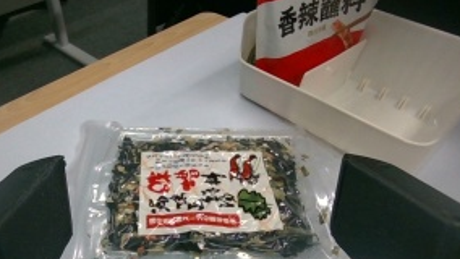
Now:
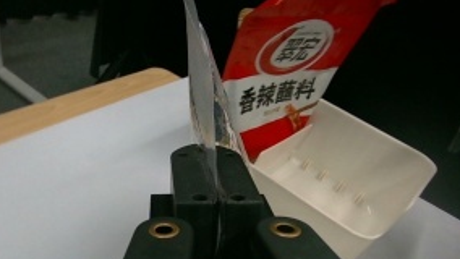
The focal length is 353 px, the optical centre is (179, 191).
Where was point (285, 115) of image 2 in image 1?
[334, 33]
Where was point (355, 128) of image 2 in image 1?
[416, 34]
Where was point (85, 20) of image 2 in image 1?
out of view
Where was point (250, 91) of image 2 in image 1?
[289, 11]
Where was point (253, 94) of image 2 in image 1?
[293, 14]
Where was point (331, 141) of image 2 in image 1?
[389, 54]
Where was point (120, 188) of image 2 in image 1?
[172, 126]
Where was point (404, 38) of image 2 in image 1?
out of view
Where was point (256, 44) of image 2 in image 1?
out of view
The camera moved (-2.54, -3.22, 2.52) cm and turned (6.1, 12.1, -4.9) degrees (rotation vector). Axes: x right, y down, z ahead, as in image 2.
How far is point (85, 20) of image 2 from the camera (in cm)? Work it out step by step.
In image 1: out of view, so can't triangulate
Depth ≈ 242.1 cm
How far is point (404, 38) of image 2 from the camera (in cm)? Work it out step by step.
In image 1: out of view, so can't triangulate
Depth ≈ 67.5 cm
